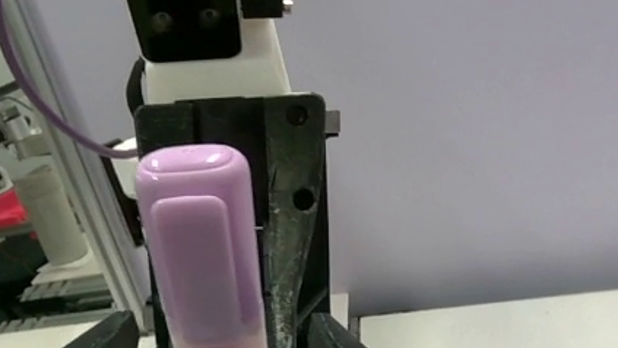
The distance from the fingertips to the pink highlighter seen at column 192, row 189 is 4.5 cm.
